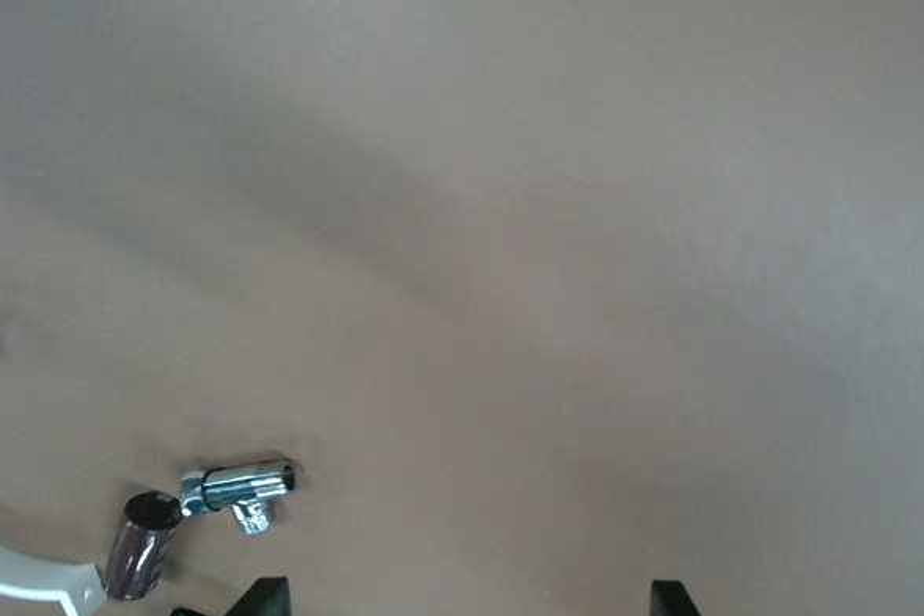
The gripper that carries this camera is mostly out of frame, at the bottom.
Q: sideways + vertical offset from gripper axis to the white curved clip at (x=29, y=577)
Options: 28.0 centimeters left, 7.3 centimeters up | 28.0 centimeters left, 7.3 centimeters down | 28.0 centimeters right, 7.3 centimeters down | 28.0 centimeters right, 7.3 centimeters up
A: 28.0 centimeters left, 7.3 centimeters down
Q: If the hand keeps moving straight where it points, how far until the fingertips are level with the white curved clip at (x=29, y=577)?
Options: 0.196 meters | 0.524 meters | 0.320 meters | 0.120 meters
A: 0.196 meters
